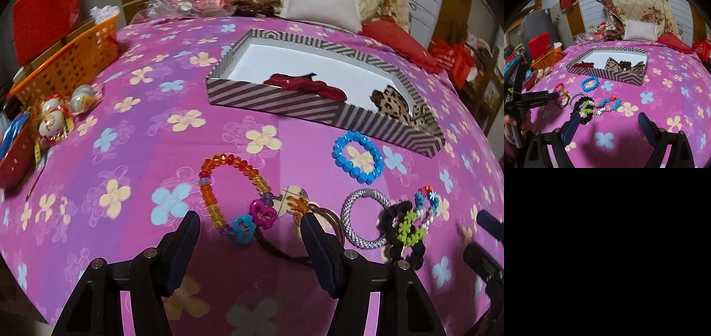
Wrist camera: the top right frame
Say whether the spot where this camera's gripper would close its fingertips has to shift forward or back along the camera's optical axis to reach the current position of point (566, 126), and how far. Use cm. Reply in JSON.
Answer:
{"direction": "back", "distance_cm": 5.4}

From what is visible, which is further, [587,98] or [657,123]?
[587,98]

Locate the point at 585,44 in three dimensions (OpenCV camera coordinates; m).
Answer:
(-0.262, -0.553, 0.787)

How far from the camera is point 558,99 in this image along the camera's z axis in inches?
9.04

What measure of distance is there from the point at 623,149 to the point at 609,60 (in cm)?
24.1

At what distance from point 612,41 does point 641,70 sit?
58.6 cm

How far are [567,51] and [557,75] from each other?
483 mm

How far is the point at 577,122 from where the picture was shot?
0.314 ft

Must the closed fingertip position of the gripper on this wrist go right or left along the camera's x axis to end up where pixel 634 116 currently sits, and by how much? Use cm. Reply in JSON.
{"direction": "right", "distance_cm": 5.4}

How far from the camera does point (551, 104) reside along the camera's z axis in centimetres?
22.2

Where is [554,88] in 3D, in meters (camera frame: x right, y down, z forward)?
(-0.218, -0.012, 0.269)

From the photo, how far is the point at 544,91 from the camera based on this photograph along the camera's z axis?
0.220m

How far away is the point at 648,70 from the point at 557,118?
13.28 inches

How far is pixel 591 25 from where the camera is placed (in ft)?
3.050

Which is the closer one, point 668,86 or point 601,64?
point 668,86

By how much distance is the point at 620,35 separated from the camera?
78.2 centimetres

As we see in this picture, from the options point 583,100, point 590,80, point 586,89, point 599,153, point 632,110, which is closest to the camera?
point 599,153

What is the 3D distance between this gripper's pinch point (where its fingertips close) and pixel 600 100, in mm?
76

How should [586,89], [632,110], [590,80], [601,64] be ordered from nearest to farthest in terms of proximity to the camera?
[632,110]
[586,89]
[590,80]
[601,64]

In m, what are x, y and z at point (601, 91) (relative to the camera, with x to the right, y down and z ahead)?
(-0.019, 0.000, 0.222)

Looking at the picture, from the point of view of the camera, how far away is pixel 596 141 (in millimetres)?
132

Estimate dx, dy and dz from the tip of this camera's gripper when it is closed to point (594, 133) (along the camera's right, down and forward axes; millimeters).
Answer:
(-28, 48, 16)

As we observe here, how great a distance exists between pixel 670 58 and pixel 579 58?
511mm

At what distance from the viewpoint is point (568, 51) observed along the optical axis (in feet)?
2.191

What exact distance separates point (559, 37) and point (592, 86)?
1896 mm

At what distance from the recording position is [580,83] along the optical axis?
0.269 meters

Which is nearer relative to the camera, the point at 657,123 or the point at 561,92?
the point at 657,123
